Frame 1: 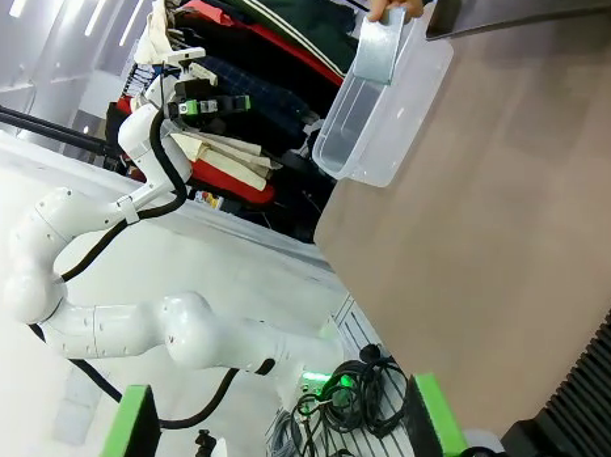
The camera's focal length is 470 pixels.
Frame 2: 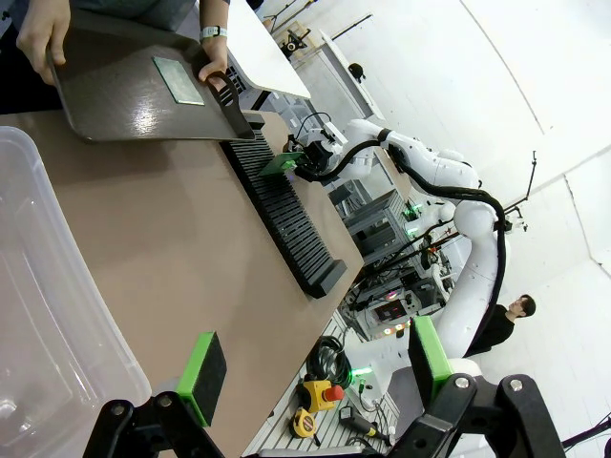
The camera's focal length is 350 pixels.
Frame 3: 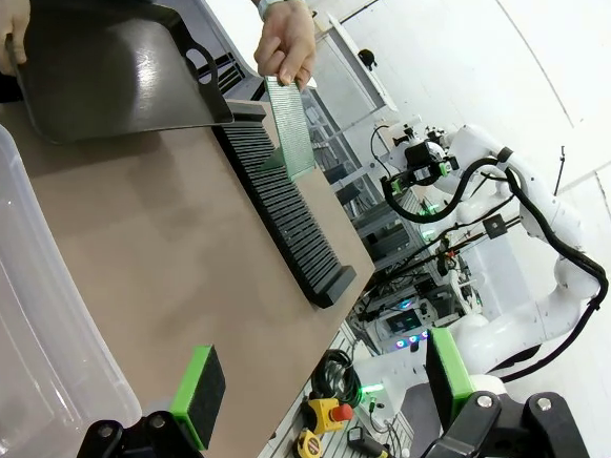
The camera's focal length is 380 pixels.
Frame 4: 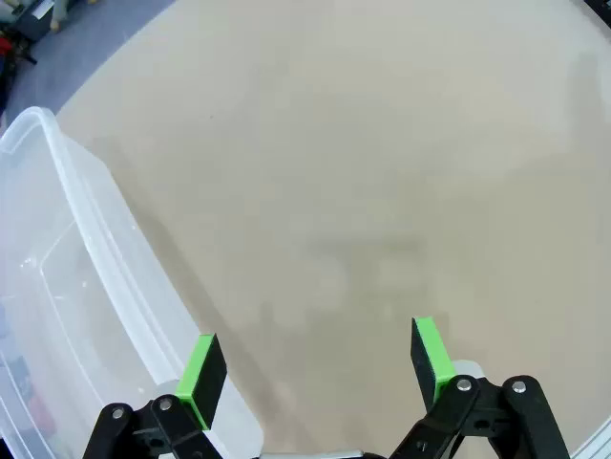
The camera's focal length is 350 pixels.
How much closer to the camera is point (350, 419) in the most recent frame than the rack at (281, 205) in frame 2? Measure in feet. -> 2.0
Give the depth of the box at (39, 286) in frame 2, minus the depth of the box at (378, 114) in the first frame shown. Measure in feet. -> -1.5
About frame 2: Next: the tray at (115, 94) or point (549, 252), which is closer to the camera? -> tray at (115, 94)
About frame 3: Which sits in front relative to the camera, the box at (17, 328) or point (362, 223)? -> box at (17, 328)
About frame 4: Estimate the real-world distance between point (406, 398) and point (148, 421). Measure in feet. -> 0.6
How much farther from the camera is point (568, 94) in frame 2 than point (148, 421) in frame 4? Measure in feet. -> 9.8
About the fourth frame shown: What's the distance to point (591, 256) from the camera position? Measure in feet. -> 0.7
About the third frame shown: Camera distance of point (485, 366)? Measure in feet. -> 2.6
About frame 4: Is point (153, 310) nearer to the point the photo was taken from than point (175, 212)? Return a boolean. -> True
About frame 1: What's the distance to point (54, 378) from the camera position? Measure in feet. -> 6.6
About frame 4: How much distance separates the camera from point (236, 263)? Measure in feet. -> 0.9
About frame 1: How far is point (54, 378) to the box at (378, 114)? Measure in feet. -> 6.8
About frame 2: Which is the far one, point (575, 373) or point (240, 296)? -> point (575, 373)
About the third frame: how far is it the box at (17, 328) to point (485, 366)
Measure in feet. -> 3.0
